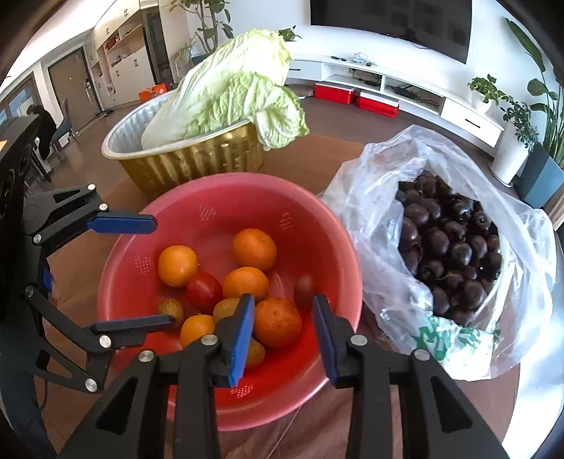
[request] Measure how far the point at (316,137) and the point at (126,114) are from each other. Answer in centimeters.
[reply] 352.9cm.
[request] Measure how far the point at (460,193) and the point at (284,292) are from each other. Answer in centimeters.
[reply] 19.5cm.
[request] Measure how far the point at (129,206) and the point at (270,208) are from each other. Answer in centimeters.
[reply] 22.7cm.
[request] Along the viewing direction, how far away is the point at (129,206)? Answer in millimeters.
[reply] 256mm.
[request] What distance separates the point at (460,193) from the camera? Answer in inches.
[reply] 6.0in.
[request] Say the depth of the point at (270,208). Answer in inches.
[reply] 7.3in.
